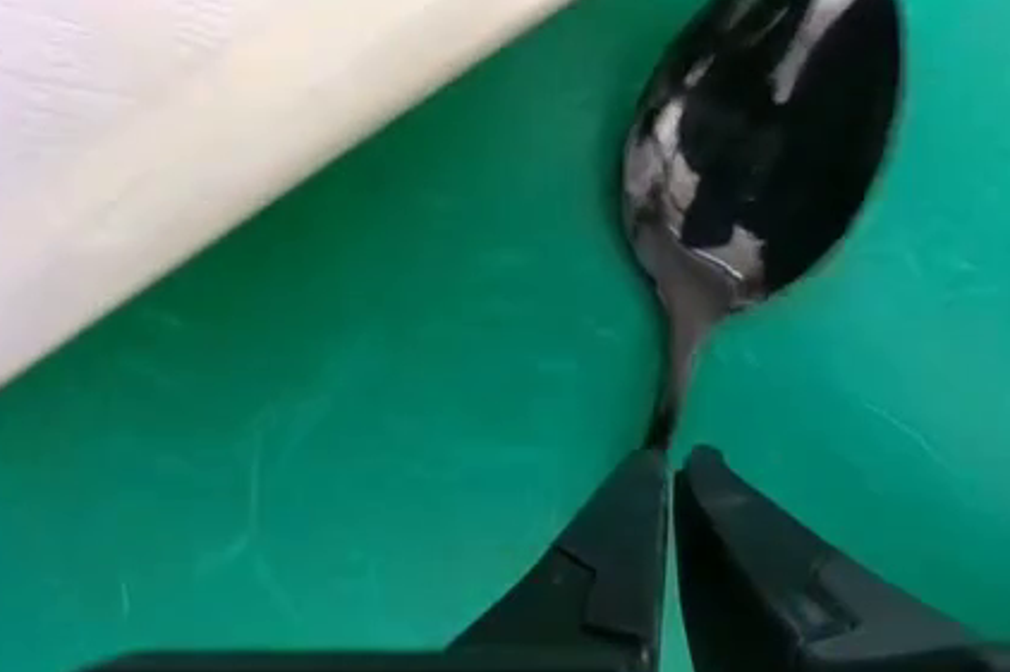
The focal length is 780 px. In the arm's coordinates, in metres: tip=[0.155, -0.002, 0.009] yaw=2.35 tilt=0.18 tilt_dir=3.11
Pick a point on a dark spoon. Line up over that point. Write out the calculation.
Dark spoon: at (764, 125)
Spot straight below the gripper: (667, 454)
Offset right in the picture ≈ 0.010 m
Offset up in the picture ≈ 0.050 m
Picture right, in the arm's axes = (cos(yaw), sin(yaw)) = (cos(2.35), sin(2.35)) = (-0.703, 0.711)
Picture up, in the arm's axes = (-sin(yaw), cos(yaw)) = (-0.711, -0.703)
Move = offset right × picture right + offset up × picture up = 0.010 × (-0.703, 0.711) + 0.050 × (-0.711, -0.703) = (-0.043, -0.028) m
New position = tip + move = (0.155, -0.002) + (-0.043, -0.028) = (0.112, -0.030) m
Distance to move = √((-0.043)² + (-0.028)²) = 0.051 m
Already lined up (within 0.02 m)? 0.051 ≥ 0.02, so no
